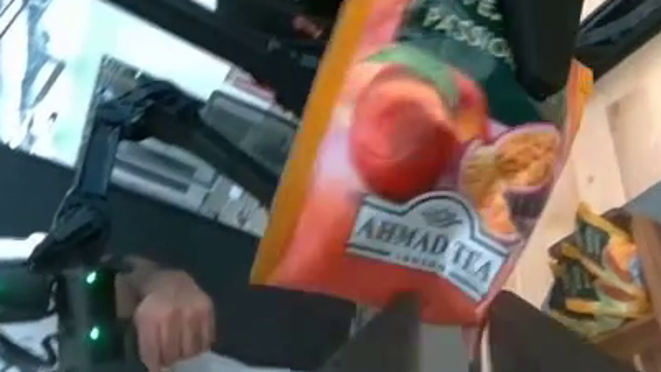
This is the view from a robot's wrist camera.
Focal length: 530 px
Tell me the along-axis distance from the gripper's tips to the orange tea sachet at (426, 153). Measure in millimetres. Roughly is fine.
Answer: 6 mm or so.
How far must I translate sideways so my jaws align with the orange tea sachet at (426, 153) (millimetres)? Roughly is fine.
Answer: It's 6 mm left.
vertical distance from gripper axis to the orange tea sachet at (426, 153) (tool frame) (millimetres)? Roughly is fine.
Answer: Approximately 32 mm up.
